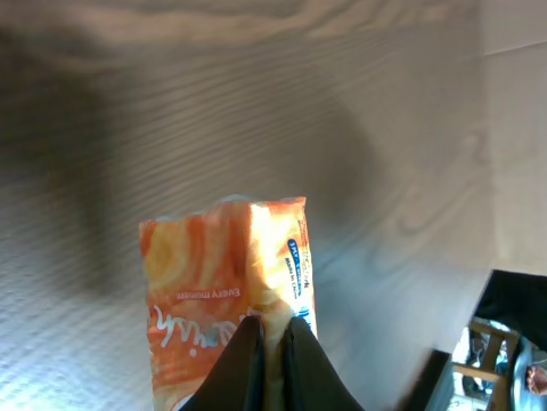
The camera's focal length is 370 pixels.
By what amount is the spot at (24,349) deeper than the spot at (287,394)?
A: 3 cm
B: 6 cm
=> B
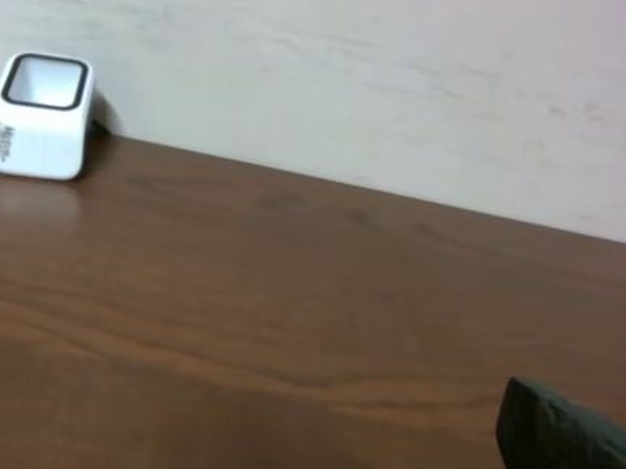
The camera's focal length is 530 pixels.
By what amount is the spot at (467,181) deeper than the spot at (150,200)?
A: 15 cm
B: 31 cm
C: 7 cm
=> A
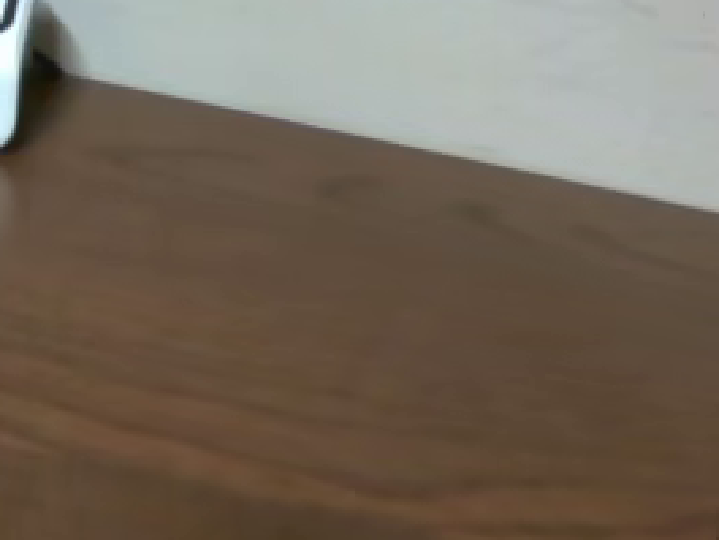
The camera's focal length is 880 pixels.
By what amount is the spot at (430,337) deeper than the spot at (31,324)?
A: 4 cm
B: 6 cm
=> B
